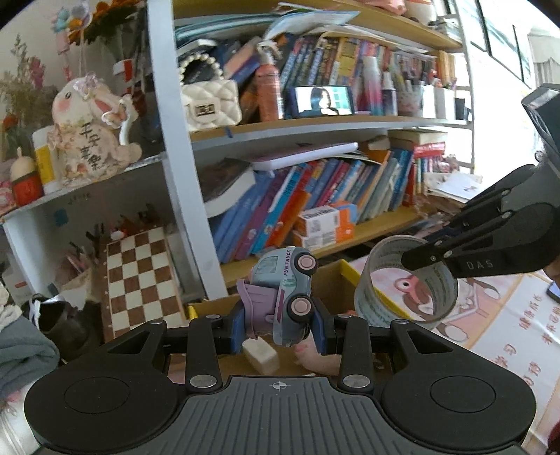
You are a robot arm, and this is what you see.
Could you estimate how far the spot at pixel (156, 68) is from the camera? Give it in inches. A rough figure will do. 12
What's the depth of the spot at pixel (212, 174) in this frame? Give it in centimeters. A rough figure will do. 61
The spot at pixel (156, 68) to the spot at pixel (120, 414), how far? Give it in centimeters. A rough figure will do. 43
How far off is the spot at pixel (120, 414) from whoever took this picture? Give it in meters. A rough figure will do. 0.04
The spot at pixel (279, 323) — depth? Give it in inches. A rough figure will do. 5
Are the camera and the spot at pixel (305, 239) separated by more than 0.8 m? no
